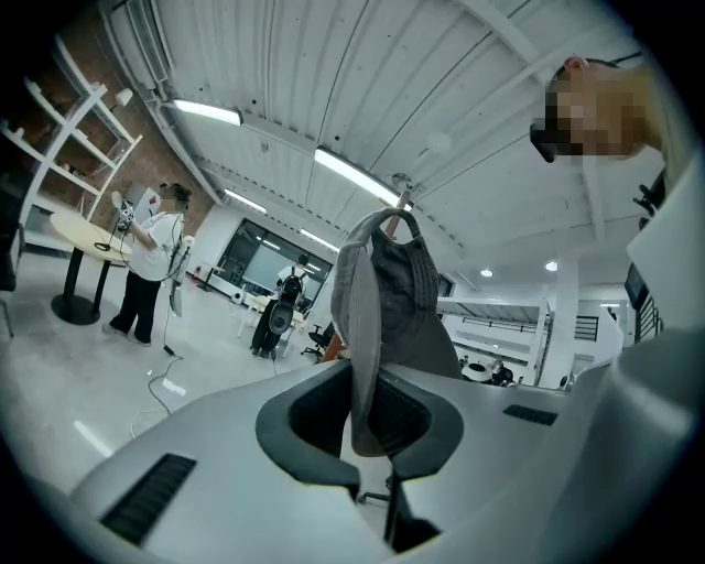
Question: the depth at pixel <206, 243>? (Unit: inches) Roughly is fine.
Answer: 162 in.

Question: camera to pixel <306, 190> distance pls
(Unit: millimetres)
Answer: 2791 mm.

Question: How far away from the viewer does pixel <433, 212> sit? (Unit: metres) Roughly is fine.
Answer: 2.04 m.

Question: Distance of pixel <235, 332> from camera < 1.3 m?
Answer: No.

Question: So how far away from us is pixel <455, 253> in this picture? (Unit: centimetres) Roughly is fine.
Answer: 236 cm.

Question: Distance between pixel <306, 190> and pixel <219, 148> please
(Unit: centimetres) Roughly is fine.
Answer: 202 cm.

